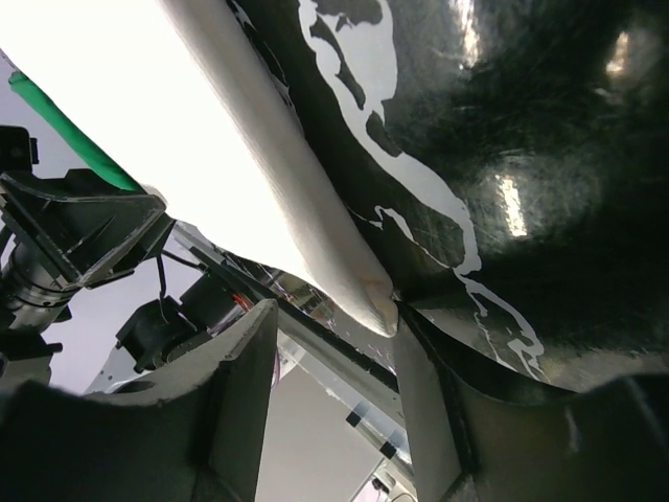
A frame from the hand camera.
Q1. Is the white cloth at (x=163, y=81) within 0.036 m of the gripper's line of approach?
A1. No

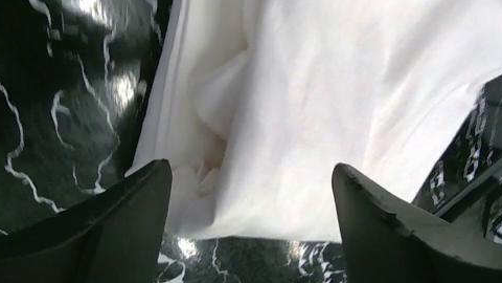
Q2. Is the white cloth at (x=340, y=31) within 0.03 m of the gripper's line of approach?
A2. No

